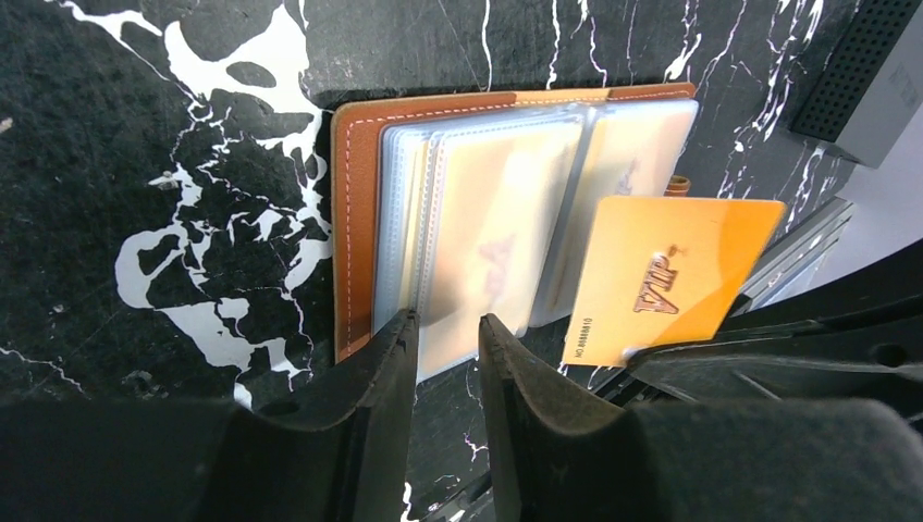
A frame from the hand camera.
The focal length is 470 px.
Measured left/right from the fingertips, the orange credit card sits 7.4 cm to the right.
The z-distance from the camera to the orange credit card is 15.3 cm.
